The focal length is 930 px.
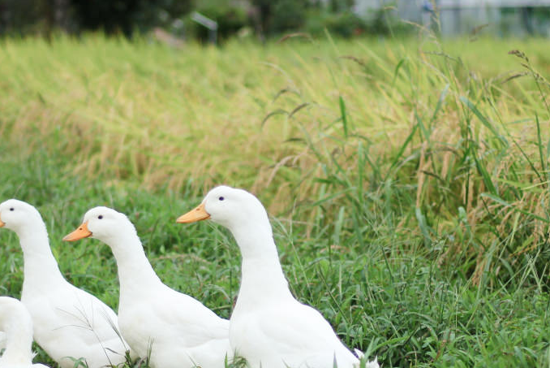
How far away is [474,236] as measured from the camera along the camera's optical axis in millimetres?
4001

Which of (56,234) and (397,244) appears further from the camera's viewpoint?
(56,234)

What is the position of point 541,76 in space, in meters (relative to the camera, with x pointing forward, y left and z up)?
(4.09, -1.17, 0.47)

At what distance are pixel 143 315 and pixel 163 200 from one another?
215cm

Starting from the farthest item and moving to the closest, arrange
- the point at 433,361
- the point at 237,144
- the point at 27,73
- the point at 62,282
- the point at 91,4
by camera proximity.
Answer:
the point at 91,4 > the point at 27,73 > the point at 237,144 > the point at 62,282 > the point at 433,361

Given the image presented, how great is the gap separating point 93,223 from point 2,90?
5.12m

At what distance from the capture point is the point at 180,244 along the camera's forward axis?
4.86 meters

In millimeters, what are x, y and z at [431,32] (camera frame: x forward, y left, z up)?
(4363, -729, 702)

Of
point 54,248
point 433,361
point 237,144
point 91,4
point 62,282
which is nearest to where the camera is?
point 433,361

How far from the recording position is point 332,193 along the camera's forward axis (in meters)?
4.73

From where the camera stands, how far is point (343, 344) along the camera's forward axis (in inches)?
128

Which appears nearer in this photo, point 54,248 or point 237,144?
point 54,248

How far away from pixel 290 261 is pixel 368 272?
467mm

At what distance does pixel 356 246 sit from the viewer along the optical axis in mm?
4338

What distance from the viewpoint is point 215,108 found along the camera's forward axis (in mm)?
6949

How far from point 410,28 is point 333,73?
7328mm

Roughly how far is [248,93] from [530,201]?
300cm

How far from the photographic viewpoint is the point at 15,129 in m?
7.25

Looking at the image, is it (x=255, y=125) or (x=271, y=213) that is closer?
(x=271, y=213)

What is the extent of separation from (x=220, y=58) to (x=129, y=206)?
464 cm

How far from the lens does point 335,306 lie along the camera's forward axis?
3.64m

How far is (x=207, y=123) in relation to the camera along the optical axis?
6.41 m

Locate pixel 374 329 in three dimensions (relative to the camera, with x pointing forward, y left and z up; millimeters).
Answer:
(3414, -369, -539)
